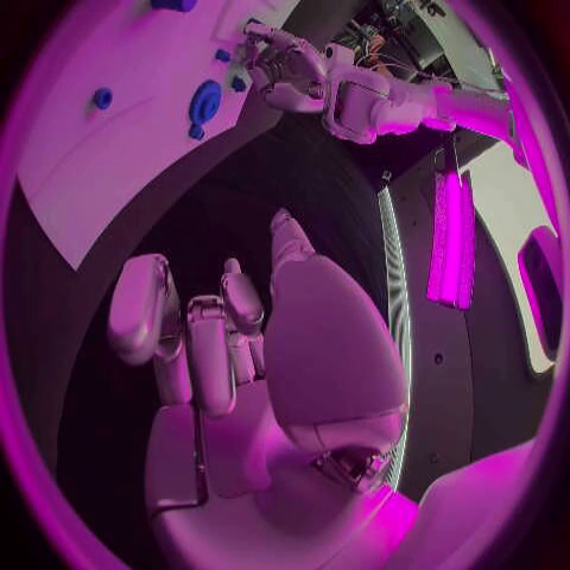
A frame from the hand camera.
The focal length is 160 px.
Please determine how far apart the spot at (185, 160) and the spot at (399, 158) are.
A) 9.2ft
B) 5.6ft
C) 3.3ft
A
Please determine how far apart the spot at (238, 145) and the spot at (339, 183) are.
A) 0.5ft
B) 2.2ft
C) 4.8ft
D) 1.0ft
C
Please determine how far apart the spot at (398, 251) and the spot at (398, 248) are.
0.1ft
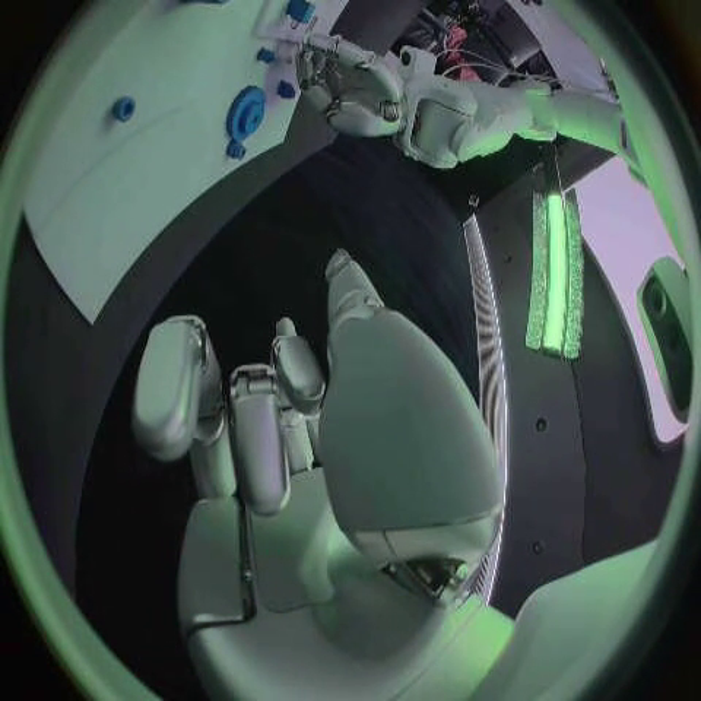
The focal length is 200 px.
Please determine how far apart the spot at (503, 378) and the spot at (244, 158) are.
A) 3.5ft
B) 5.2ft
B
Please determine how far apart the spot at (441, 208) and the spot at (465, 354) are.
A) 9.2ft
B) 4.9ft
B
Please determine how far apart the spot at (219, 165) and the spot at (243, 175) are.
0.3ft
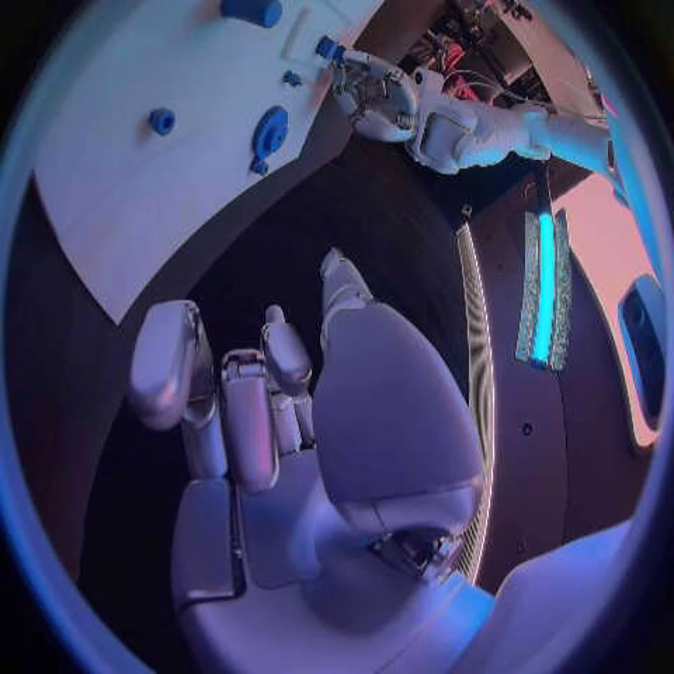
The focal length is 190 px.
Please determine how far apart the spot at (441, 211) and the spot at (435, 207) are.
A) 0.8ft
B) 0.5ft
B
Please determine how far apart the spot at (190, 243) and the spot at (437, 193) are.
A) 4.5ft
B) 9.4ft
B
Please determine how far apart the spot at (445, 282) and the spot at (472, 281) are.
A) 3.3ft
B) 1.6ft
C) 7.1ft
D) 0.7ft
B
